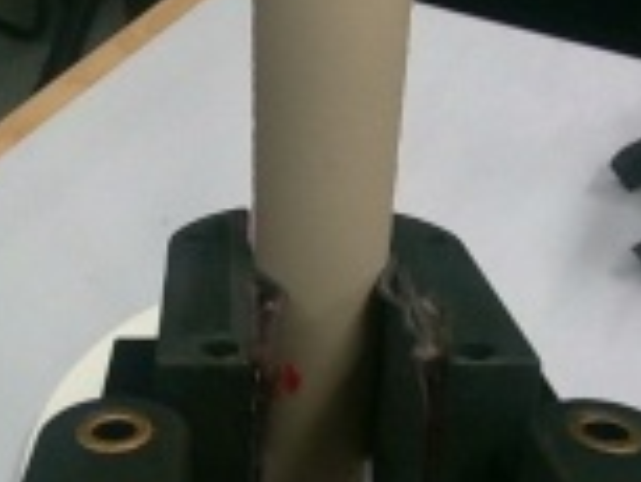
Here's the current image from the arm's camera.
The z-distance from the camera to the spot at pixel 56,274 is 44.5cm.
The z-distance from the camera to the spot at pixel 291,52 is 8.1cm.
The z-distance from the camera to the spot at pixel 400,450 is 8.7cm.
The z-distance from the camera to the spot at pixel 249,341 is 7.9cm.
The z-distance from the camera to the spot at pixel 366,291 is 9.2cm.
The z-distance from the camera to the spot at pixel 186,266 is 9.4cm.
